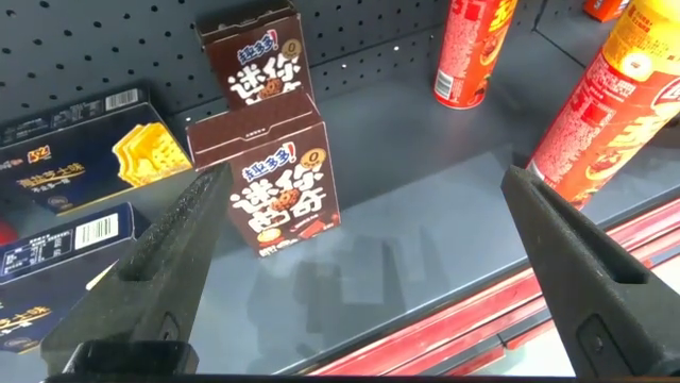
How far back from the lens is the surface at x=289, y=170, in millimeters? 260 mm
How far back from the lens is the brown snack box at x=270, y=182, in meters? 0.259 m
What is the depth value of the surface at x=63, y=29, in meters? 0.298 m
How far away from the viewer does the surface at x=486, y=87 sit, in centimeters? 42.8 cm
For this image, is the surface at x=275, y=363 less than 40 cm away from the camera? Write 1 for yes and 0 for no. 1
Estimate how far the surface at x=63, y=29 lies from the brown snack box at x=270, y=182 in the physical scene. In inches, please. 9.0 in
